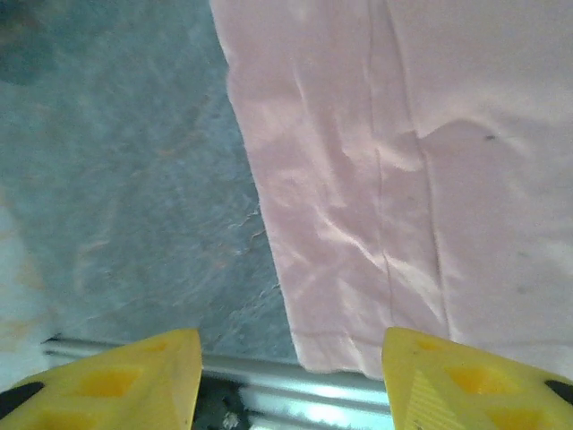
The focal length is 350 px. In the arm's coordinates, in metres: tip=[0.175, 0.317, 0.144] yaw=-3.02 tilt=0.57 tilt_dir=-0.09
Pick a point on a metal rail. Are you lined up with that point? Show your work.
Metal rail: pixel (260, 375)
Going straight down, the gripper lands at: (412, 210)
Offset right in the image ≈ -0.109 m
Offset up in the image ≈ -0.170 m
Image right, in the arm's axes = (cos(yaw), sin(yaw)) = (cos(-3.02), sin(-3.02)) = (-0.993, -0.121)
Image up, in the arm's axes = (-sin(yaw), cos(yaw)) = (0.121, -0.993)
Move = offset right × image right + offset up × image up = -0.109 × (-0.993, -0.121) + (-0.170) × (0.121, -0.993) = (0.088, 0.182) m
Target = tip + move = (0.175, 0.317) + (0.088, 0.182) = (0.263, 0.499) m
Length of the move = √(0.088² + 0.182²) = 0.202 m
Lined up (within 0.02 m)? 0.202 ≥ 0.02, so no
